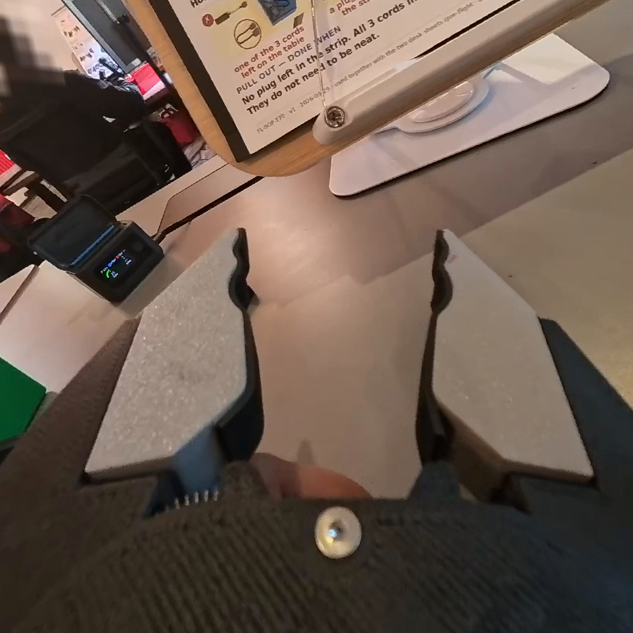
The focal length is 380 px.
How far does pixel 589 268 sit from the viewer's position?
0.173 meters

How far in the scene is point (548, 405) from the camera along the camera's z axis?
0.232 feet

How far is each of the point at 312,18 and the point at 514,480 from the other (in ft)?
0.774

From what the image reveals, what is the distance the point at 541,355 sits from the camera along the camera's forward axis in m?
0.079

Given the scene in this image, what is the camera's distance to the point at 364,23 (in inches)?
7.55

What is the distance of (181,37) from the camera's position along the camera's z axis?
0.210 meters

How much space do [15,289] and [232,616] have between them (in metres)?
0.733

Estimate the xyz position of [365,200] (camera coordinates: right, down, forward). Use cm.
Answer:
(4.1, -9.8, 30.4)

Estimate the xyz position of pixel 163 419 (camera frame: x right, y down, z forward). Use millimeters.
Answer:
(-27, 17, 73)

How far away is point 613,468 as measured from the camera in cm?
6.2

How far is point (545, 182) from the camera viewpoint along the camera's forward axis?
21.7 centimetres

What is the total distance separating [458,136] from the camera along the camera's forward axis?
0.284 m

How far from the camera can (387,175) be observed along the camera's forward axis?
0.989 ft

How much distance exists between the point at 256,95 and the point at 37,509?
0.218m

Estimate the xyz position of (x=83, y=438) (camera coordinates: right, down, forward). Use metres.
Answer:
(-0.039, 0.019, 0.071)
